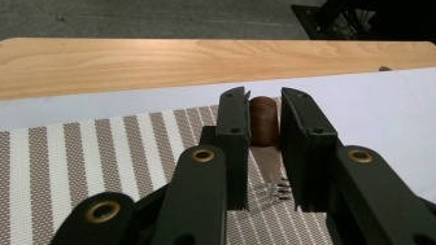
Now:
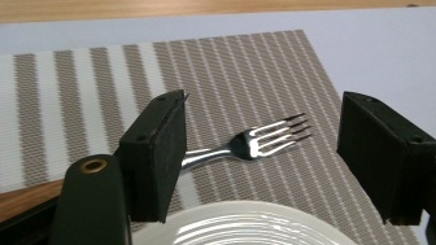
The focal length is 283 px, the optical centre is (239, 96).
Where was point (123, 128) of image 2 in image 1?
[153, 187]
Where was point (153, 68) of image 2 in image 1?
[175, 133]
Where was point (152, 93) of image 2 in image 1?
[174, 156]
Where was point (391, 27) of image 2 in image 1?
[366, 90]
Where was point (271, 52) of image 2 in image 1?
hidden
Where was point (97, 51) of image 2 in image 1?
[129, 119]
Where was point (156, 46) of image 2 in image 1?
[176, 113]
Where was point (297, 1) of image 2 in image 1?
[288, 66]
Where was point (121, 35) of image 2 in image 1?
[147, 104]
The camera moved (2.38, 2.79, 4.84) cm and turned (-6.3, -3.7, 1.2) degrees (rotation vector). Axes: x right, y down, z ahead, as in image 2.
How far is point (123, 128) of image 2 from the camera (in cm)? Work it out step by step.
In image 1: (153, 187)
Lens distortion: small
With the camera's turn undone = (153, 187) rotated by (6.3, 3.7, -1.2) degrees = (176, 154)
Parallax in x = 176 - 123 = 53 px
Pixels from centre = 176 - 239 = -63 px
Depth = (focal length · move right - pixels from centre · move ahead) / parallax = (283 · 2.38 - (-63) · 4.84) / 53 = (673.54 - (-304.92)) / 53 = 978.46 / 53 = 18.5 cm
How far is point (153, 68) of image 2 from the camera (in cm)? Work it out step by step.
In image 1: (175, 133)
Lens distortion: small
With the camera's turn undone = (175, 133) rotated by (6.3, 3.7, -1.2) degrees = (195, 103)
Parallax in x = 195 - 153 = 42 px
Pixels from centre = 195 - 239 = -44 px
Depth = (focal length · move right - pixels from centre · move ahead) / parallax = (283 · 2.38 - (-44) · 4.84) / 42 = (673.54 - (-212.96)) / 42 = 886.5 / 42 = 21.1 cm
